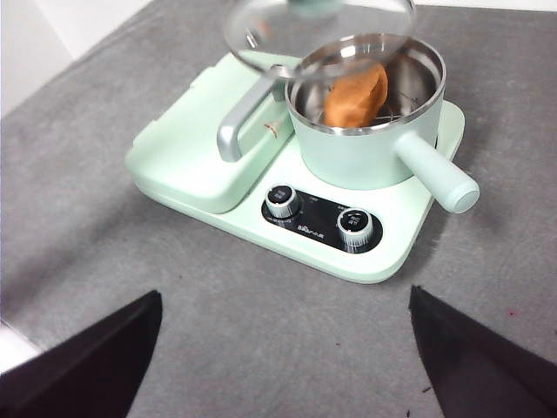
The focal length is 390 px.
Which way is the orange-brown potato from the gripper, left or right? Right.
How far forward must the end effector still travel before its fingertips draw even with the orange-brown potato? In meters, please. Approximately 0.304 metres.
